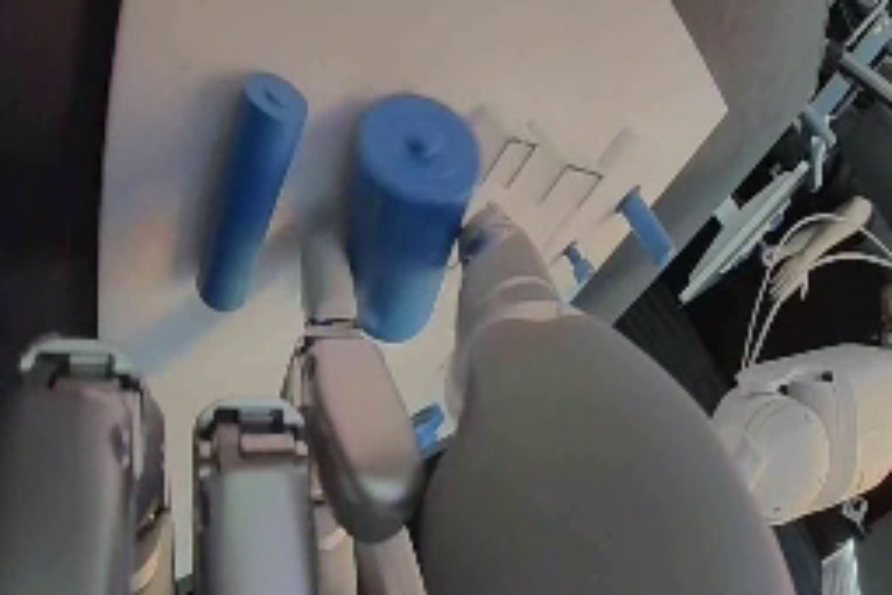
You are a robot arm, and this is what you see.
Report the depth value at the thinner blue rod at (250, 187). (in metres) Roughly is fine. 0.09 metres
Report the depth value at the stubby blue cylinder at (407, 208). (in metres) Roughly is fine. 0.11 metres
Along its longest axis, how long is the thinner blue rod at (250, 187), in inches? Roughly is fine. 2 inches
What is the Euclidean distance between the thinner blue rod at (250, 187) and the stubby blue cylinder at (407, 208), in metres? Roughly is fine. 0.04 metres
